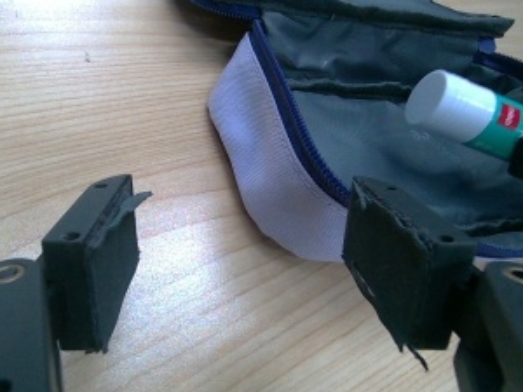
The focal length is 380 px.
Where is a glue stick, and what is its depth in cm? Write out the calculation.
Pixel: (457, 108)
Edges: (476, 149), (497, 94)
Size in pixels = √((497 − 476)² + (149 − 94)²) = 59 px
Actual size ≈ 2.5 cm
Depth = focal length × actual size / size in pixels = 380 × 2.5 / 59 = 16.1 cm
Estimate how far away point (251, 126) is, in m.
0.147
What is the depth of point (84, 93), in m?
0.161
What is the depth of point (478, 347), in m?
0.067
